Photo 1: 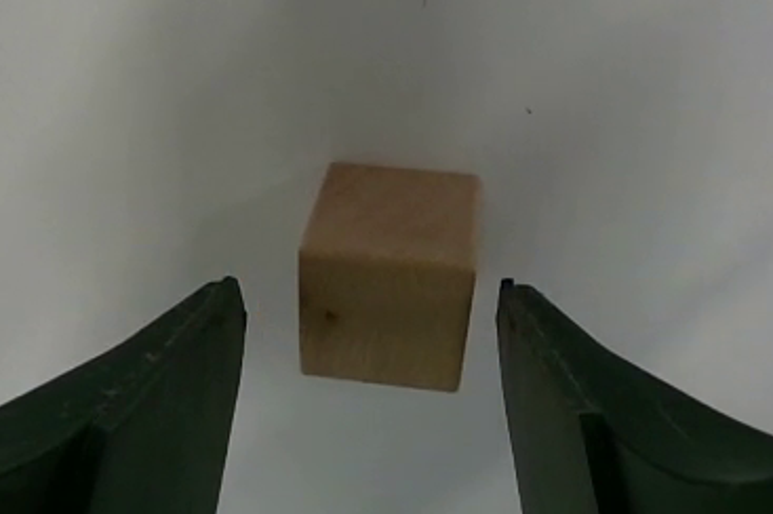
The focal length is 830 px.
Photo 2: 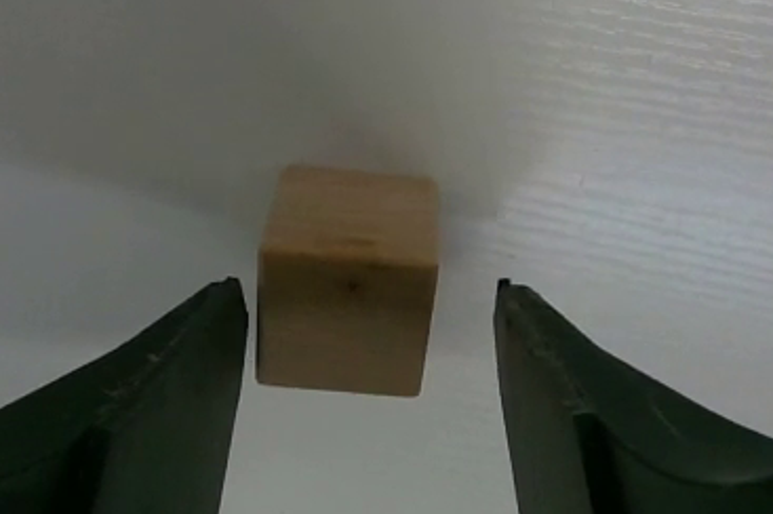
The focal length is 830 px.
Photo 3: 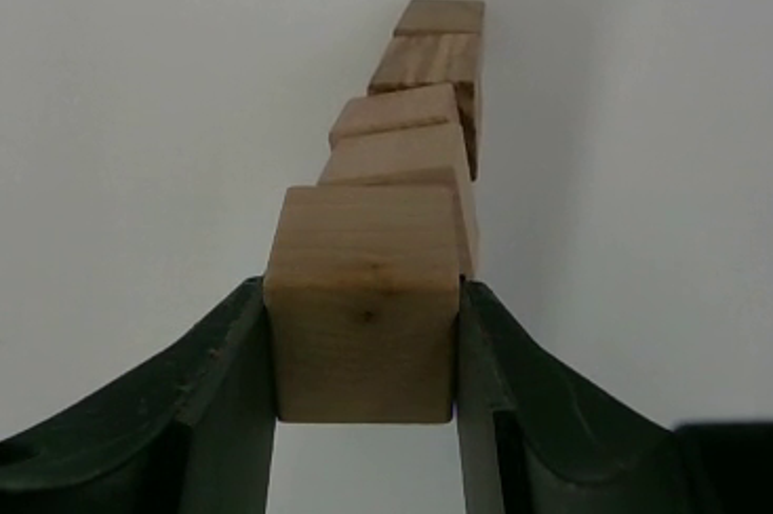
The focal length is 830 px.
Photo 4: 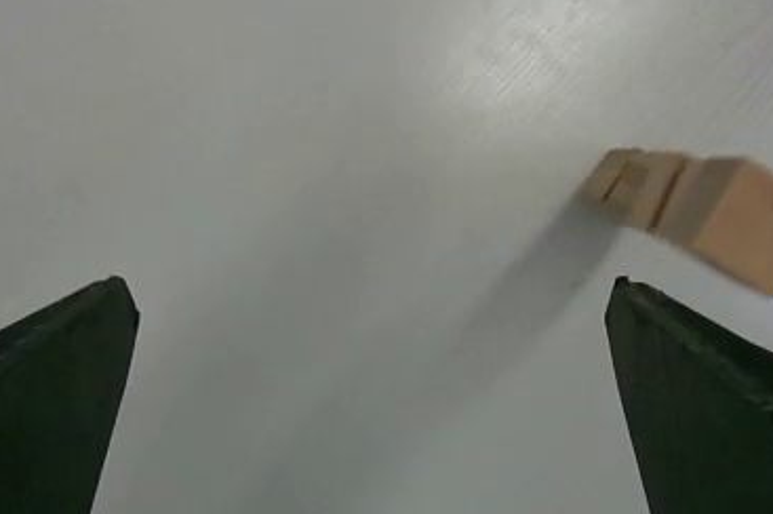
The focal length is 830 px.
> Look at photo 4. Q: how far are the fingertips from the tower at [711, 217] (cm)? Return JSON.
{"value_cm": 11.9}
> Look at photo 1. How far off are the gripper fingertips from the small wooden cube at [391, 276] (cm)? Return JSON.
{"value_cm": 1.3}
